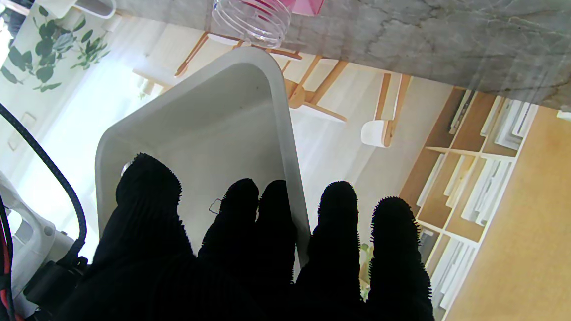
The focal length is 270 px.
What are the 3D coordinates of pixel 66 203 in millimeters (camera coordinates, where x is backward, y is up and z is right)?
(-703, -118, -607)

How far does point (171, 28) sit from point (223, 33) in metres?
0.210

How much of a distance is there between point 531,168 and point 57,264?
0.547 m

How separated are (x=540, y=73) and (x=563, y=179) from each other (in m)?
0.141

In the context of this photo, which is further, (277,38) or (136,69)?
(136,69)

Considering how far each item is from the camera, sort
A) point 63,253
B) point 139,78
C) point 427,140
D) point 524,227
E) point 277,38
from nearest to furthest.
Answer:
point 277,38
point 63,253
point 524,227
point 427,140
point 139,78

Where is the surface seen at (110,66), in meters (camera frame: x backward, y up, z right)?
(-0.804, 0.290, -0.540)

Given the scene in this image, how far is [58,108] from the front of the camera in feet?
2.736

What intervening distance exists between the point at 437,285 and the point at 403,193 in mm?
127

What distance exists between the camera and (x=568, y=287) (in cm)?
32.4

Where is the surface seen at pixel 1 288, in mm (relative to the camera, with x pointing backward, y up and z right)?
(-179, -94, -209)

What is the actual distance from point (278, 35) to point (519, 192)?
15.33 inches

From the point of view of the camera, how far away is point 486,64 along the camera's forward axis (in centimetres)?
35.7

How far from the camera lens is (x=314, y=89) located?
0.534 metres

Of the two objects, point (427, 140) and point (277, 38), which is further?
point (427, 140)

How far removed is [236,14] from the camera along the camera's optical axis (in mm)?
158

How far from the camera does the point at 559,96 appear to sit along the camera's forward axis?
14.25 inches

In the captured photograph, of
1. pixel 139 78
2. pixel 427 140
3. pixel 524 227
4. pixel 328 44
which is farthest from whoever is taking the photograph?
pixel 139 78

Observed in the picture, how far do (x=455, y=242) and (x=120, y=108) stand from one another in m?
0.838

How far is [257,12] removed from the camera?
0.504 feet

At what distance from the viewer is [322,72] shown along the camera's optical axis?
1.774 feet

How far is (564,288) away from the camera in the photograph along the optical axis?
0.325 metres
